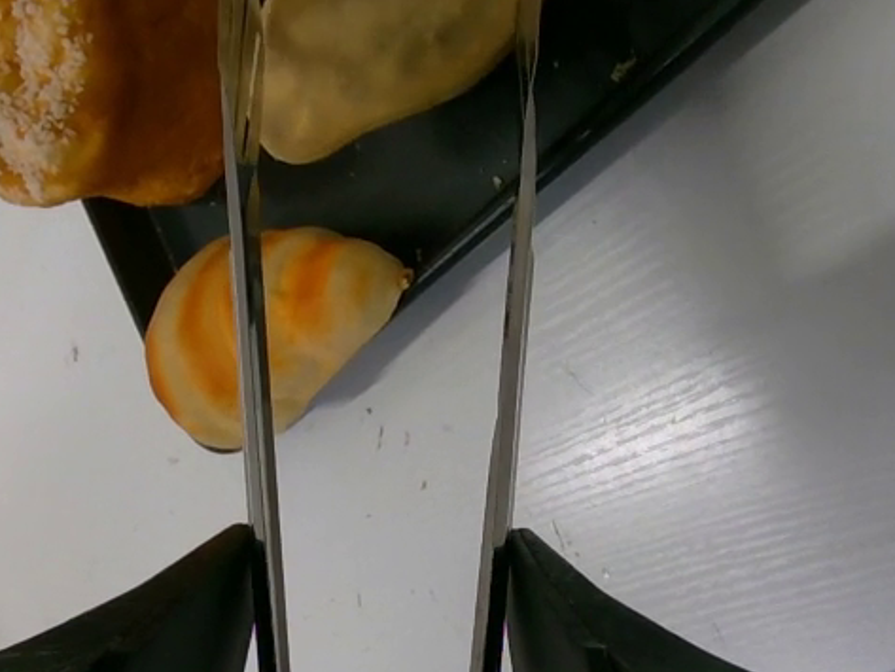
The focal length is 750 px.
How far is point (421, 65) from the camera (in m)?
0.201
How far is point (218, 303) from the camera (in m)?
0.252
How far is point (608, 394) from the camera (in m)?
0.223
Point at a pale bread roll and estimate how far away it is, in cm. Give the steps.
Pixel: (375, 65)
Edge pixels: (263, 81), (475, 81)
Span in the image = 475 − 263 = 212 px
Real span ≈ 5.9 cm
Depth = focal length × real span ÷ span in the image = 750 × 5.9 ÷ 212 = 20.9 cm
